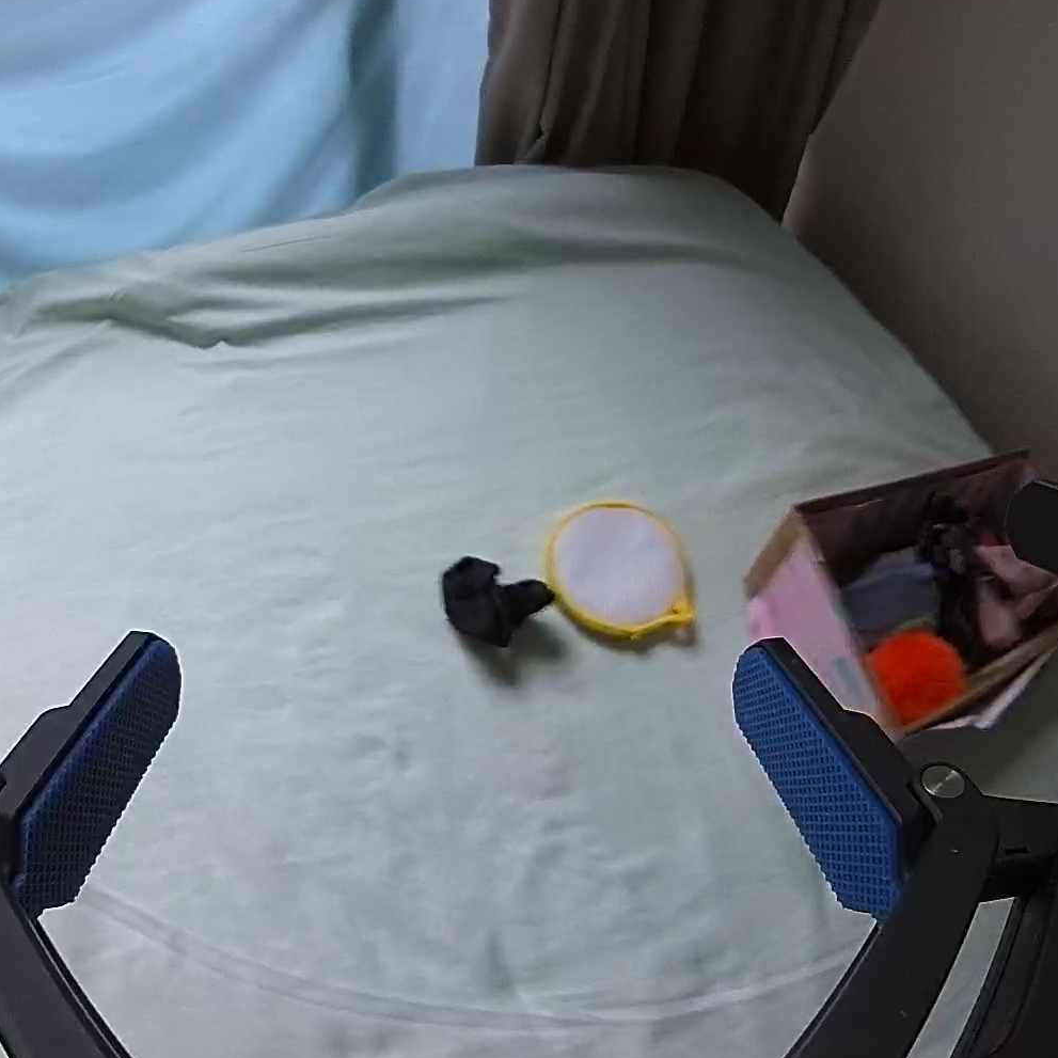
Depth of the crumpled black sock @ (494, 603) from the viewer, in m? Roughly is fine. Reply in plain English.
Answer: The camera is separated from the crumpled black sock @ (494, 603) by 0.40 m.
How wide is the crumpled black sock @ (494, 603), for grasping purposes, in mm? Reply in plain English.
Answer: The crumpled black sock @ (494, 603) measures 44 mm across.
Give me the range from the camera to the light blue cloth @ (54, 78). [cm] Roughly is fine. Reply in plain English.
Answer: Relative to the camera, the light blue cloth @ (54, 78) sits at a depth of 61 cm.
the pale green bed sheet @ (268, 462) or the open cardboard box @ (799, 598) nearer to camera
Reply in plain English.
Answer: Comparing how far the pale green bed sheet @ (268, 462) and the open cardboard box @ (799, 598) are from the camera, the nearer is the open cardboard box.
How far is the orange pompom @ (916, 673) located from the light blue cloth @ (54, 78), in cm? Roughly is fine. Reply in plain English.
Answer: A straight line from the orange pompom @ (916, 673) to the light blue cloth @ (54, 78) would be 104 cm long.
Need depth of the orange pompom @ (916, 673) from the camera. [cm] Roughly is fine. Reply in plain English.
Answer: The depth of the orange pompom @ (916, 673) is 31 cm.
